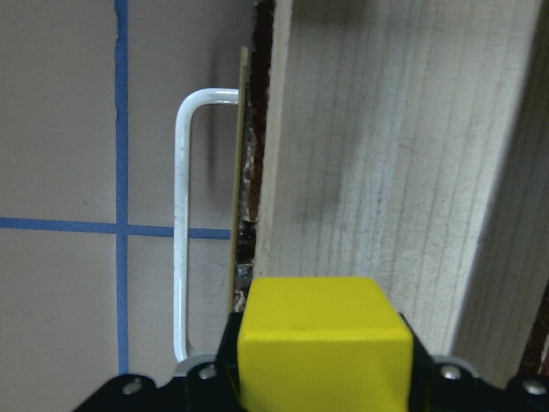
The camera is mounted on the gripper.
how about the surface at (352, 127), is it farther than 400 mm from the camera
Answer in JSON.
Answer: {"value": false}
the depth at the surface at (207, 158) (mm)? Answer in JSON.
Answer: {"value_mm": 366}
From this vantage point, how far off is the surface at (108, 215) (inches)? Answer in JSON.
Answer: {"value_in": 14.6}
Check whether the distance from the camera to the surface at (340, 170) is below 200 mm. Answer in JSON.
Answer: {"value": false}
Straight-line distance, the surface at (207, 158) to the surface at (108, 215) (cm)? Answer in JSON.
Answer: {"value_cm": 10.6}
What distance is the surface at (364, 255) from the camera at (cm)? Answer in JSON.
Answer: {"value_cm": 27.5}
